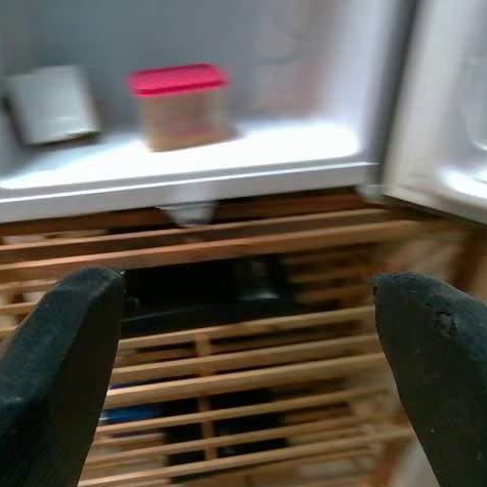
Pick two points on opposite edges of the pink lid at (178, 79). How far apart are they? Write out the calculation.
Actual size ≈ 9.9 cm
Opposite edges: (129, 85), (224, 74)
Apparent size = √((224 - 129)² + (85 - 74)²) = 96 px
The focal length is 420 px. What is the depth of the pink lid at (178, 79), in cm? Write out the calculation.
Depth = focal length · actual size / apparent size = 420 · 9.9 / 96 = 43.3 cm
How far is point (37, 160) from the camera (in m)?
0.443
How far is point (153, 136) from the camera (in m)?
0.437
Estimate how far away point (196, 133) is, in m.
0.449
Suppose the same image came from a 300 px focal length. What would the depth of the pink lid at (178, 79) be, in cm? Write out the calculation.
Depth = focal length · actual size / apparent size = 300 · 9.9 / 96 = 30.9 cm
